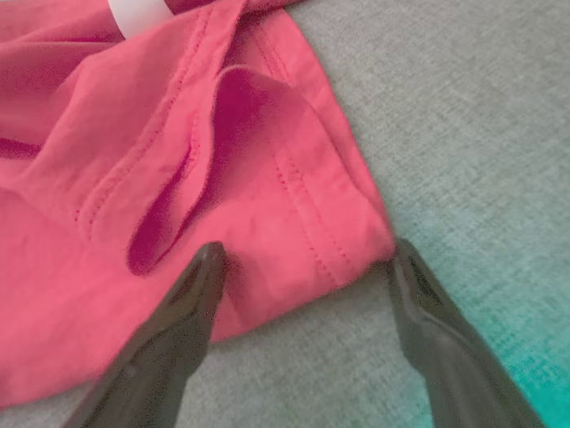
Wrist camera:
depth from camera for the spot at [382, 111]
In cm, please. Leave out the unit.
12.0
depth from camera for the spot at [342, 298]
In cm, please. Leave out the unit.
9.7
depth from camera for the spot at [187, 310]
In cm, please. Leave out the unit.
8.4
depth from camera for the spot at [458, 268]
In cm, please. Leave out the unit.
9.1
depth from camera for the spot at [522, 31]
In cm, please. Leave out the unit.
11.9
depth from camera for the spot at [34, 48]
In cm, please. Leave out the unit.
15.4
